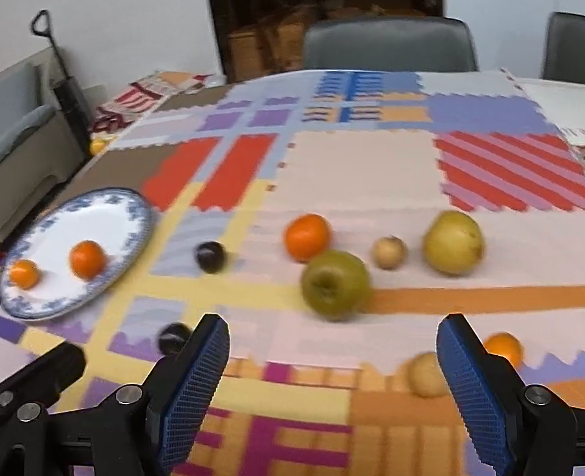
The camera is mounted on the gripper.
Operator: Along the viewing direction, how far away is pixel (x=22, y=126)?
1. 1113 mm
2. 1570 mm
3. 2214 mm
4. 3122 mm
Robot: 2
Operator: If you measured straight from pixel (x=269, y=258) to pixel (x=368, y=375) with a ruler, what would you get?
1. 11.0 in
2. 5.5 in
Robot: 2
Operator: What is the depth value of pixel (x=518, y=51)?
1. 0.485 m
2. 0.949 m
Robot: 2
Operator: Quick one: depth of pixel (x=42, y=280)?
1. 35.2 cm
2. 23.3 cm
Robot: 1
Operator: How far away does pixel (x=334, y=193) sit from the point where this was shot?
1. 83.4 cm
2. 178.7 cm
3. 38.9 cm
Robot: 3
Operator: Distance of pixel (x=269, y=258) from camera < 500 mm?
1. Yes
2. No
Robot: 1
